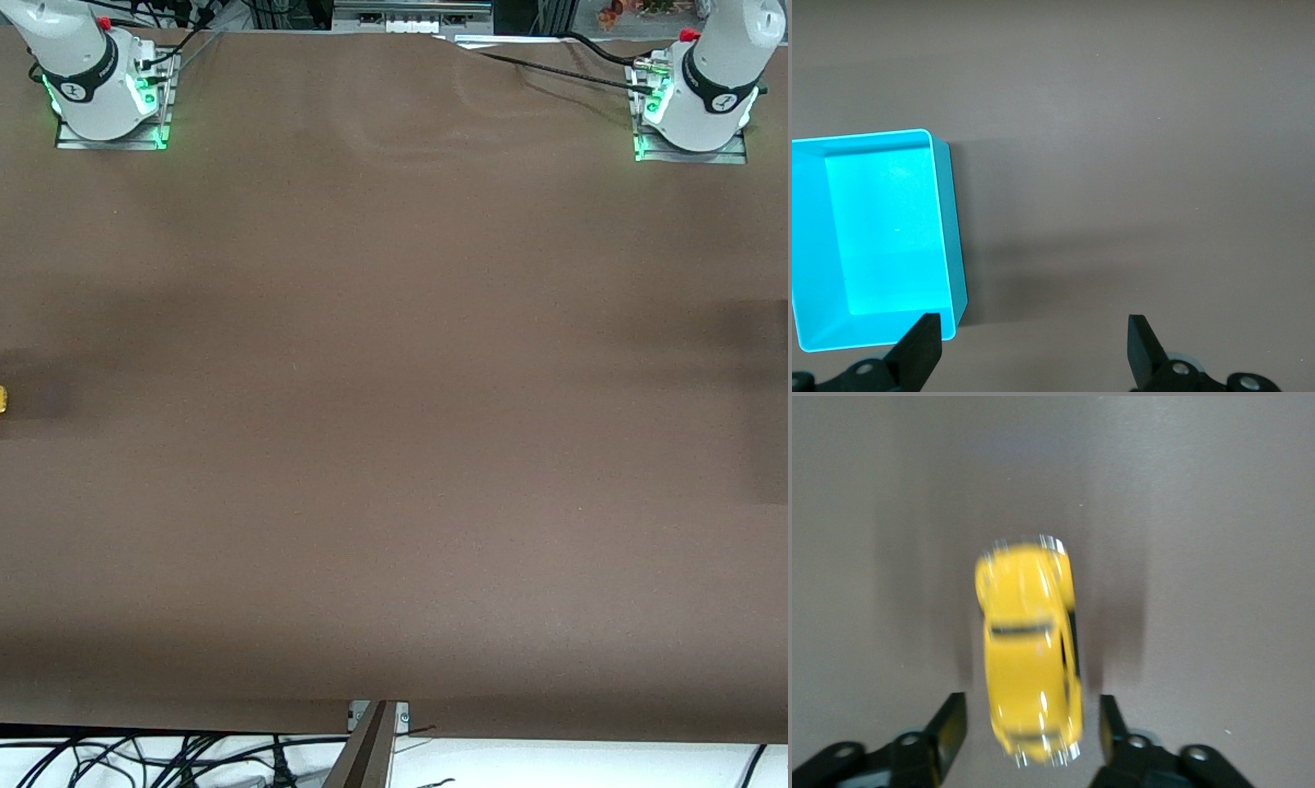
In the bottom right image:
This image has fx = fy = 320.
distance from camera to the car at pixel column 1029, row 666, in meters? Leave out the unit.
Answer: 0.124
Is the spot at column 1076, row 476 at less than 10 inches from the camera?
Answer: yes
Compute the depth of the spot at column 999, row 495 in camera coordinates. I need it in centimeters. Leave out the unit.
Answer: 16.1
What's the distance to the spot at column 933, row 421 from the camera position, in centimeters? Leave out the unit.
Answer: 16.1
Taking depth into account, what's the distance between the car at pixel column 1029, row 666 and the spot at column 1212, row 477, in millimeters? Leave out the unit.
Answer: 125
